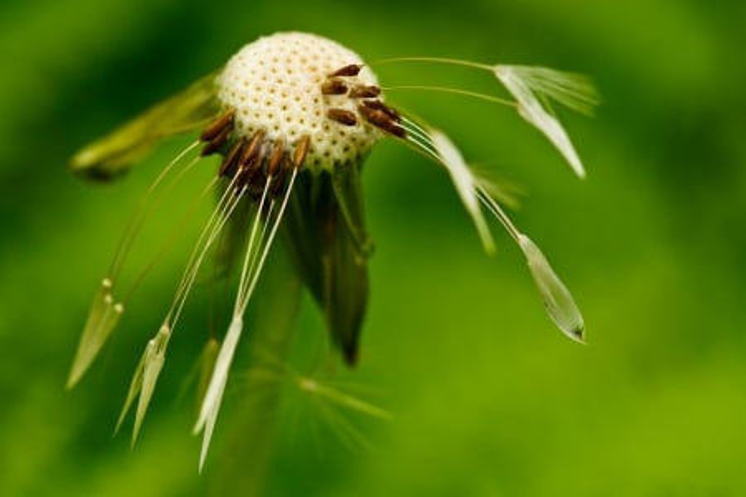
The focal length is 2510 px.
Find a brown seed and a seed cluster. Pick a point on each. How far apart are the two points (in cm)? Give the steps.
Brown seed: at (382, 121), depth: about 19.6 cm
Seed cluster: at (302, 96), depth: about 19.7 cm
Gap in the image plane: about 0.7 cm
Depth gap = 19.7 - 19.6 = 0.1 cm
Total distance = sqrt(gap in the image plane^2 + depth gap^2) = sqrt(0.7^2 + 0.1^2) = 0.7 cm
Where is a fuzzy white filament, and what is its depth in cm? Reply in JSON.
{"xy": [539, 96], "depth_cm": 20.5}
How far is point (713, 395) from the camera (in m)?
0.269
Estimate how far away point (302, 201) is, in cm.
19.8
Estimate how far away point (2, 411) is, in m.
0.250
